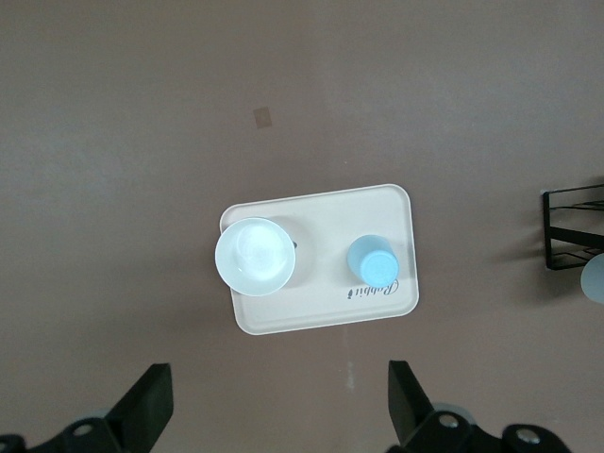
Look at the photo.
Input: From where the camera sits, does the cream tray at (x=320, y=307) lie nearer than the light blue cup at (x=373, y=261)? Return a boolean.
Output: False
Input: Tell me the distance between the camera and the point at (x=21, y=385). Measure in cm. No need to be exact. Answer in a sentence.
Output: That's 63 centimeters.
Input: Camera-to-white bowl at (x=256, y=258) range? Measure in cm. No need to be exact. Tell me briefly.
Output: Somewhere near 59 centimeters.
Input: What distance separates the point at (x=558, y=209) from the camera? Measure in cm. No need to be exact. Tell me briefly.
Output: Approximately 59 centimeters.
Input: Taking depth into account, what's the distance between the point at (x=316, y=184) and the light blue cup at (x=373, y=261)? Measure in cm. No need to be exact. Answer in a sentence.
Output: My estimate is 16 centimeters.
